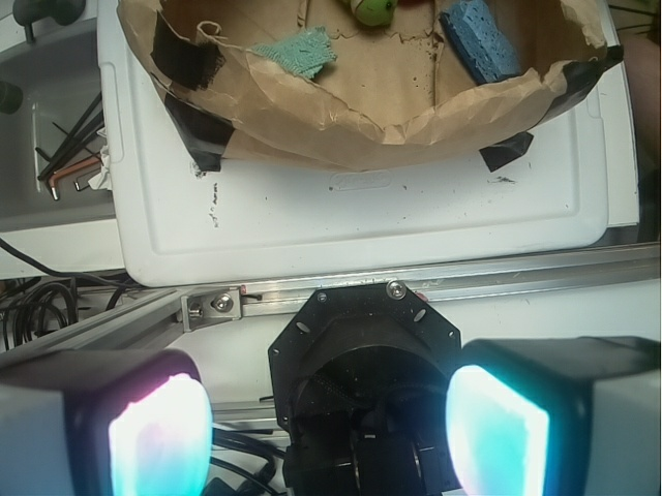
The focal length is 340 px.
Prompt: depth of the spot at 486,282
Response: ~26.6 cm

